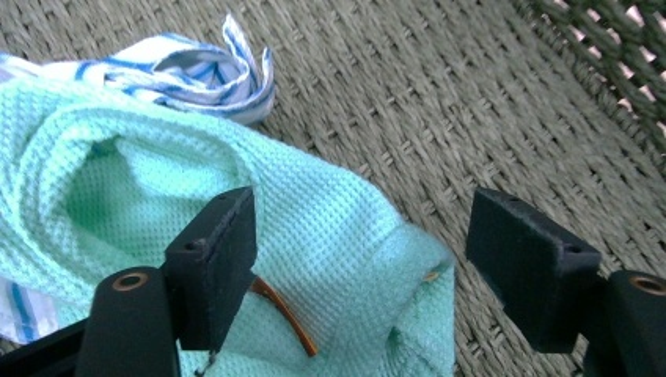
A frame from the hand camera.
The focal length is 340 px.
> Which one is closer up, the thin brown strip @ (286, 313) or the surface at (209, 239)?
Pretty sure it's the surface at (209, 239).
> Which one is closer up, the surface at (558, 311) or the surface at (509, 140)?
Pretty sure it's the surface at (558, 311).
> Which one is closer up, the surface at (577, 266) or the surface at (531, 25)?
Pretty sure it's the surface at (577, 266).
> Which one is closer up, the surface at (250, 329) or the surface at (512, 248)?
Pretty sure it's the surface at (512, 248).
